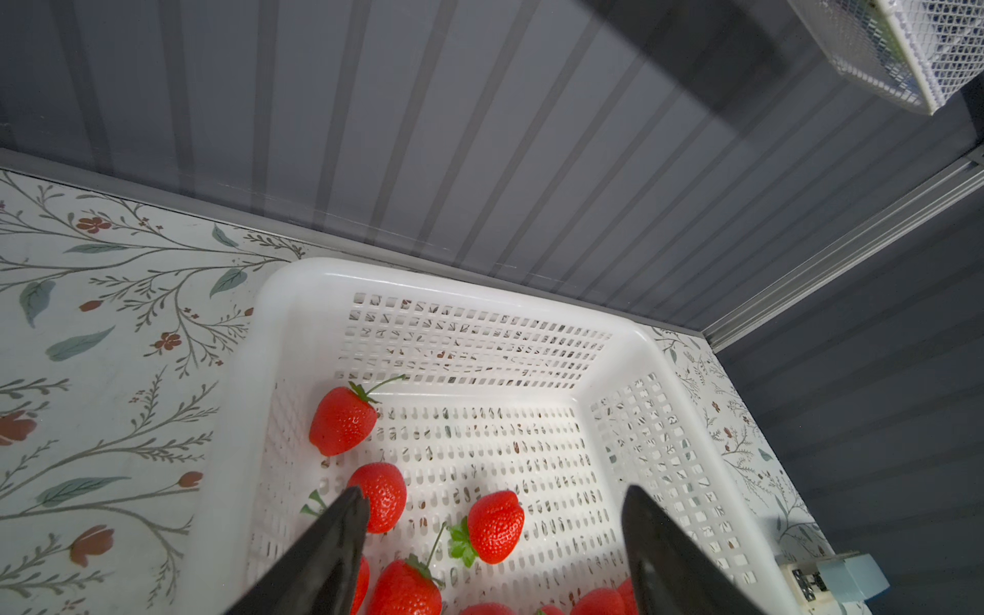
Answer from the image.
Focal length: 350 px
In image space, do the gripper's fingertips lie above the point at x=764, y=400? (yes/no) No
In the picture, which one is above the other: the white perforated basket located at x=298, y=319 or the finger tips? The white perforated basket located at x=298, y=319
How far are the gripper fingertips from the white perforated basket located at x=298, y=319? 15.8 cm
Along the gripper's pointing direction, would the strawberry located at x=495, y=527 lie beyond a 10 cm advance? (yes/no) No
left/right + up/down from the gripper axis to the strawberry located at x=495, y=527 0.3 cm right; 14.6 cm down
